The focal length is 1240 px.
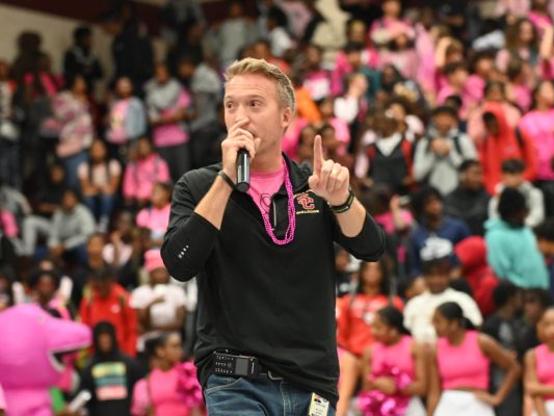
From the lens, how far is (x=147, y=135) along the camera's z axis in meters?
16.9

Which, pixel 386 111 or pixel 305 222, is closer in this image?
pixel 305 222

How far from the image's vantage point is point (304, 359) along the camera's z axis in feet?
14.4

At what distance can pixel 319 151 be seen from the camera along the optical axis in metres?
4.36

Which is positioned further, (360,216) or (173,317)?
(173,317)

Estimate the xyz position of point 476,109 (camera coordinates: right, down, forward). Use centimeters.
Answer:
(227, -112, 1411)

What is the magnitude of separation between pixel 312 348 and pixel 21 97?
1314 cm

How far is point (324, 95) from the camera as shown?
16.1 metres

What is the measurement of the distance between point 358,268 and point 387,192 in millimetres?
1669

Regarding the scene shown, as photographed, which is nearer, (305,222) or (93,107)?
(305,222)

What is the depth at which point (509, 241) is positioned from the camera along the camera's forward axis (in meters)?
10.9

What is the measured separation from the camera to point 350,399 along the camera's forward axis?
9730 mm

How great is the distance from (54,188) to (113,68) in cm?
339

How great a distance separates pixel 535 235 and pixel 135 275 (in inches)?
174

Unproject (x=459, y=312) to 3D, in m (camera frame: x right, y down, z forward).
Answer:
(1.40, 0.80, 9.45)

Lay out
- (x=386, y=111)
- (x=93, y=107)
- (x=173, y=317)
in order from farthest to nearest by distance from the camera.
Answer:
(x=93, y=107) → (x=386, y=111) → (x=173, y=317)

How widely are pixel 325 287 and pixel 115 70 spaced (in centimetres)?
1438

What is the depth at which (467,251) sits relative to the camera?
11.2 metres

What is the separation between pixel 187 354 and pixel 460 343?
2.55m

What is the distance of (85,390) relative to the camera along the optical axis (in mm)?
10405

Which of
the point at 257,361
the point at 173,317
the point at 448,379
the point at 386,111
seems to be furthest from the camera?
the point at 386,111

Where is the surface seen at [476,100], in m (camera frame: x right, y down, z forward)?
(2.41, -1.30, 14.95)

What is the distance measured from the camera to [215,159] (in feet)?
49.9
